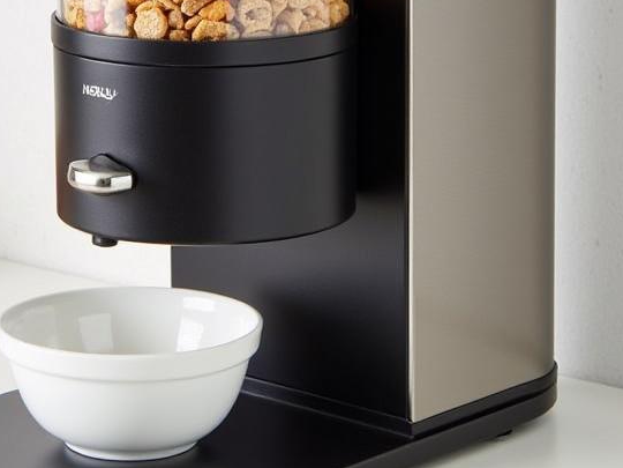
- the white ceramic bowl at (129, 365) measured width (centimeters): 10.7
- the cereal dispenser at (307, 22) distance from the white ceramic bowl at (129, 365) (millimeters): 174
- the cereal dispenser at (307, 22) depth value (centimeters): 131.0
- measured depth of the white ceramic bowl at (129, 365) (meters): 1.286
